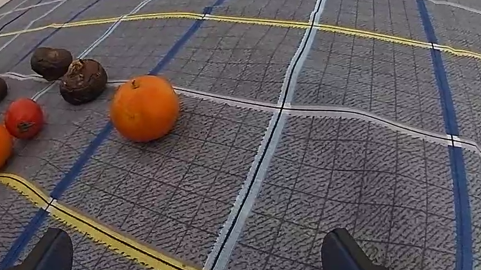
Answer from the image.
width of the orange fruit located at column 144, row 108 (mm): 39
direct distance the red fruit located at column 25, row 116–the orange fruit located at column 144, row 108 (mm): 101
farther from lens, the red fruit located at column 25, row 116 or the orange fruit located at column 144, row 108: red fruit
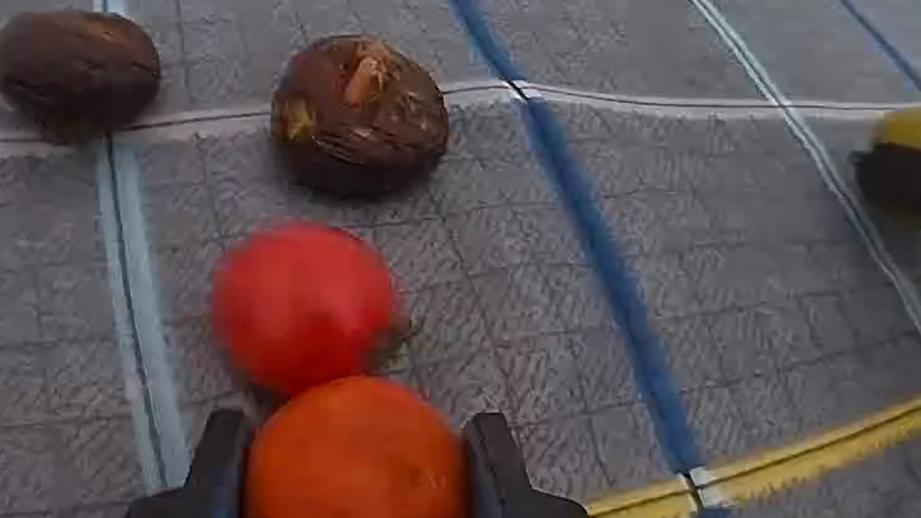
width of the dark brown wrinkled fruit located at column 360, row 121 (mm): 38
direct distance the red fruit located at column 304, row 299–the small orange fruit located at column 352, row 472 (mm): 32
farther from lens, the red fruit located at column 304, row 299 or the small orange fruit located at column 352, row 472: red fruit
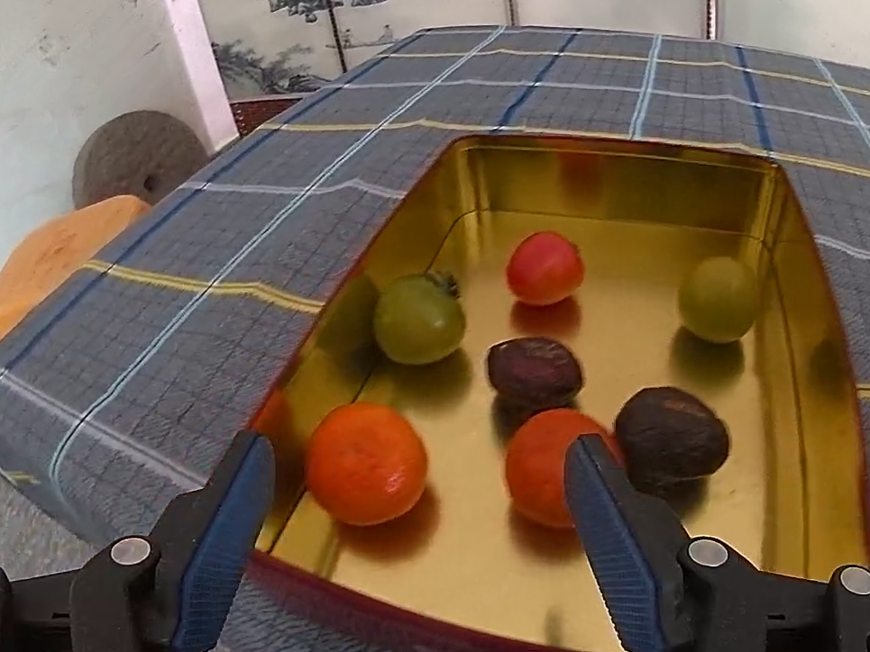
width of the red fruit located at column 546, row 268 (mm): 34
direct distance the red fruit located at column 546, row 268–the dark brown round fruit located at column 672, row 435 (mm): 97
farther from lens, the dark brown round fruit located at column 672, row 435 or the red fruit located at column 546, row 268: red fruit
